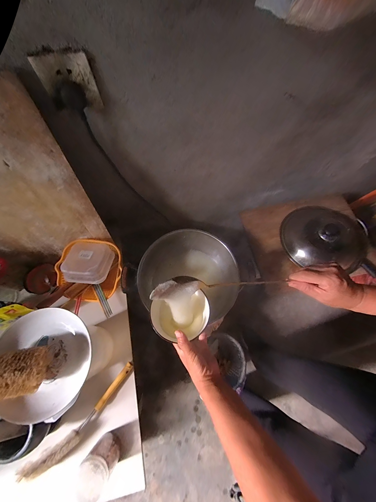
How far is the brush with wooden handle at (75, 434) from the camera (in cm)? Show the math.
Edge pixels: (16, 481), (133, 366)
Actual span ~ 44.2 cm
Apparent span = sqrt((133 - 16)**2 + (481 - 366)**2) = 164 px
Focal length ~ 190 px
Distance from the camera = focal length * actual span / apparent span = 190 * 44.2 / 164 = 51.2 cm
